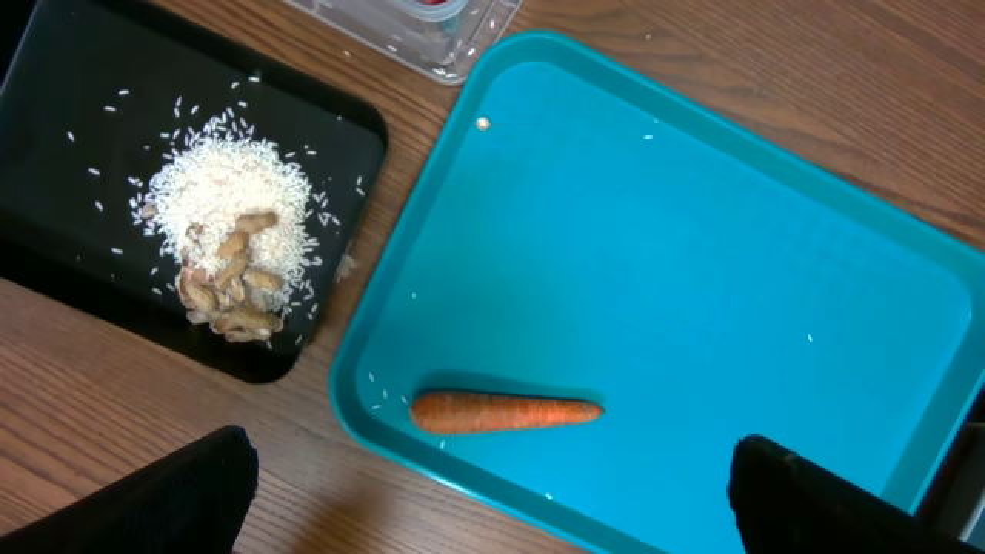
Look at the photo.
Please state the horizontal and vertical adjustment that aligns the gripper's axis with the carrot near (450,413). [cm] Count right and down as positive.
(-2.8, 15.0)
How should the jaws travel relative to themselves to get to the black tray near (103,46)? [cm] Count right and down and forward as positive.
(-25.7, -6.6, 28.8)
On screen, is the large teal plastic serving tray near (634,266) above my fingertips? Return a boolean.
True
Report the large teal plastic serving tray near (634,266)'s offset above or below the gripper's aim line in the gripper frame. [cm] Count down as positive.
7.3
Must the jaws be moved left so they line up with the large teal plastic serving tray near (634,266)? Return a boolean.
False
